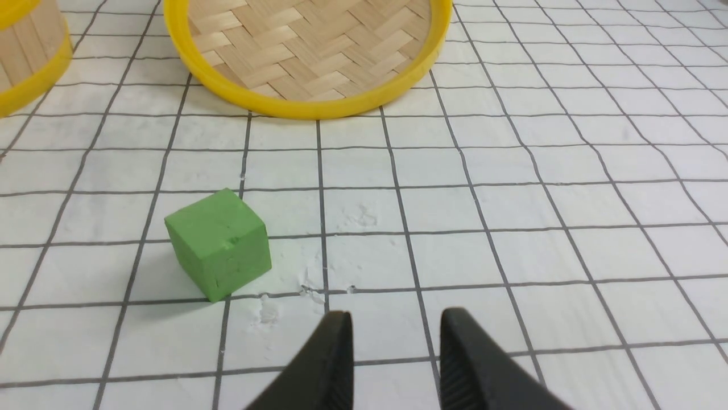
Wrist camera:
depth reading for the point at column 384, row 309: 25.0 centimeters.
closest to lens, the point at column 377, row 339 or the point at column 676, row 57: The point at column 377, row 339.
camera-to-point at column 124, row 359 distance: 22.4 centimeters.
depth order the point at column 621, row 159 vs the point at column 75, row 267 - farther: The point at column 621, row 159.
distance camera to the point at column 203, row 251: 22.4 centimeters.
